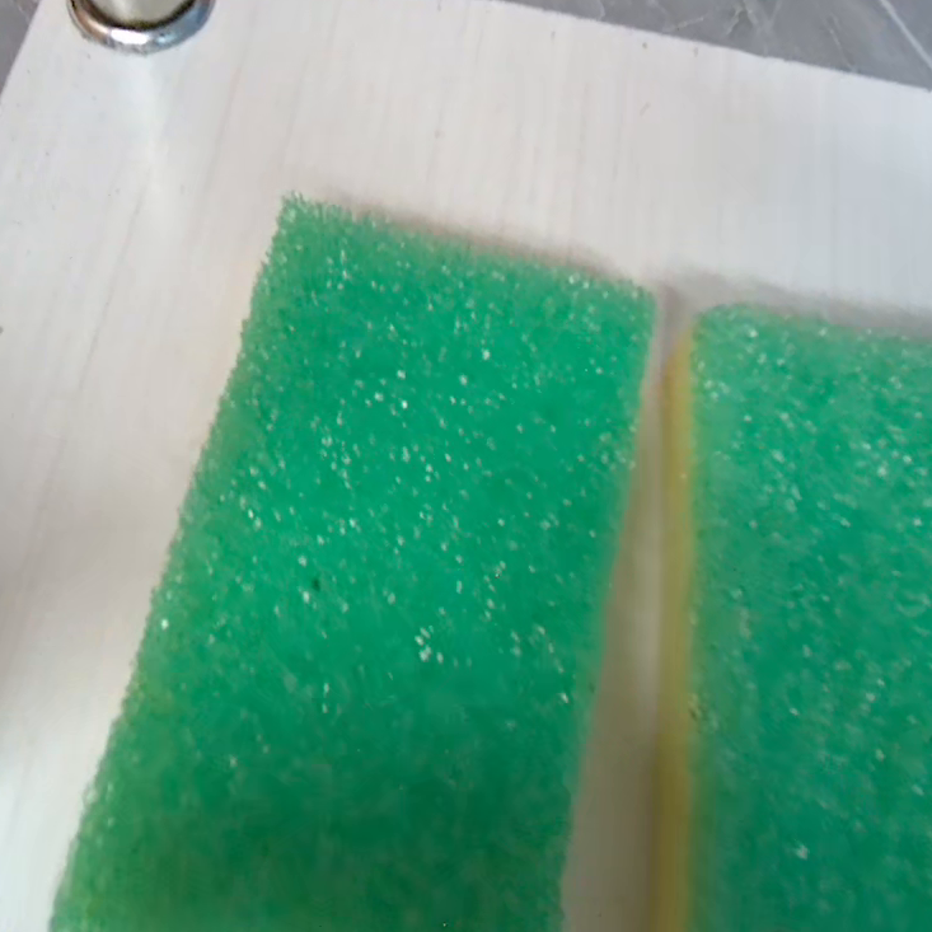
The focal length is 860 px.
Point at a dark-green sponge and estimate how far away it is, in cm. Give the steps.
Location: (336, 782)
Edge pixels: (165, 567), (595, 679)
Apparent size = √((595 − 165)² + (679 − 567)²) = 444 px
Real size ≈ 6.6 cm
Depth = focal length × real size / apparent size = 860 × 6.6 / 444 = 12.8 cm
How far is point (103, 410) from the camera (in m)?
0.16
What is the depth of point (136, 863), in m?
0.11
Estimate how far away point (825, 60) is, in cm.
29.1
